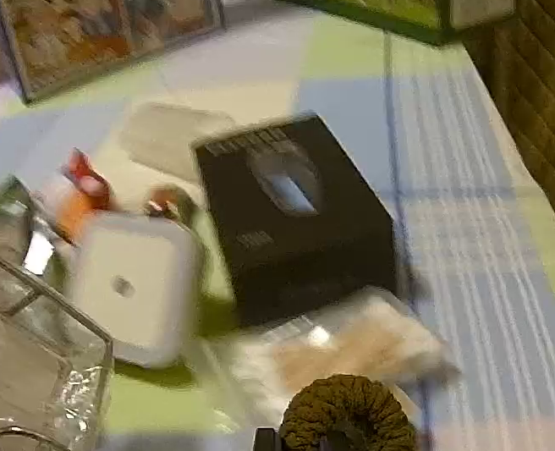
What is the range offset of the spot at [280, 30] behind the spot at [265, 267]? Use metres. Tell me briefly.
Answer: That's about 0.356 m.
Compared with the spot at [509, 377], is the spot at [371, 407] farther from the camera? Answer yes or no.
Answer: no
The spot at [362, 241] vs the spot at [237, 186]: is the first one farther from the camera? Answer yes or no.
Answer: no
